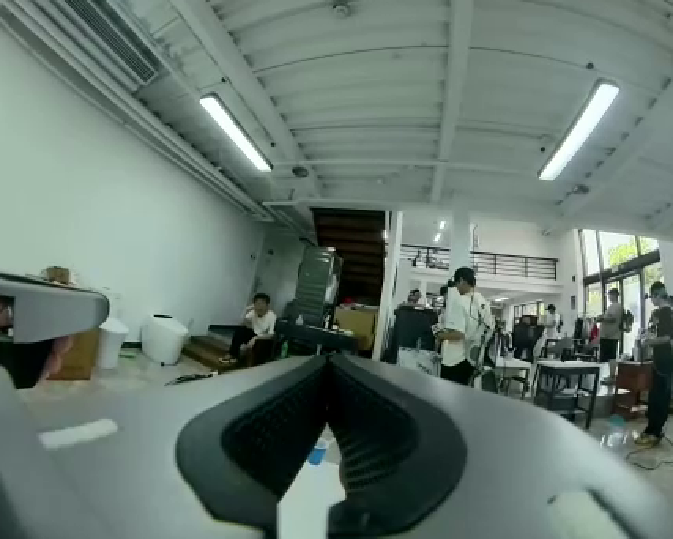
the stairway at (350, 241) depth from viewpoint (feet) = 13.9
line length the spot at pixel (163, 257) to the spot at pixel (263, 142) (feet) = 6.6
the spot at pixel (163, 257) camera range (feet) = 8.9
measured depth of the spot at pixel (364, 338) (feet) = 9.5
